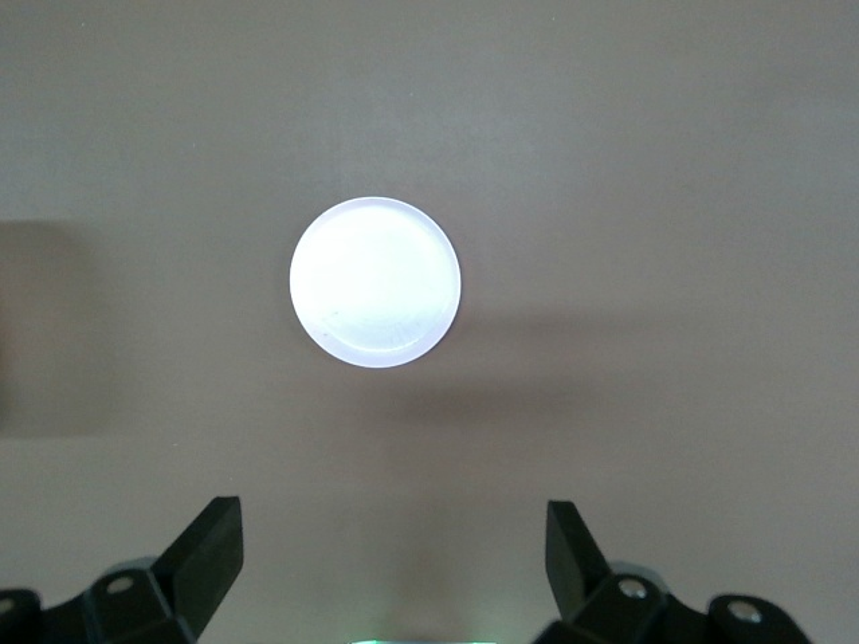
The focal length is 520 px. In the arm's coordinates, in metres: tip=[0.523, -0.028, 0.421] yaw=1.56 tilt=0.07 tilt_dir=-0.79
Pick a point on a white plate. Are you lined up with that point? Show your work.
White plate: at (376, 282)
Where the gripper would land: (438, 315)
Gap right in the picture: about -0.067 m
Gap up in the picture: about 0.036 m
Picture right, in the arm's axes = (cos(yaw), sin(yaw)) = (cos(1.56), sin(1.56)) = (0.011, 1.000)
Picture up, in the arm's axes = (-sin(yaw), cos(yaw)) = (-1.000, 0.011)
Move = gap right * picture right + gap up * picture up = -0.067 * (0.011, 1.000) + 0.036 * (-1.000, 0.011) = (-0.037, -0.067) m
Goal = tip + move = (0.523, -0.028) + (-0.037, -0.067) = (0.486, -0.095) m
Distance to move = sqrt((-0.037)^2 + (-0.067)^2) = 0.077 m
Lined up (within 0.02 m)? 0.077 >= 0.02, so no
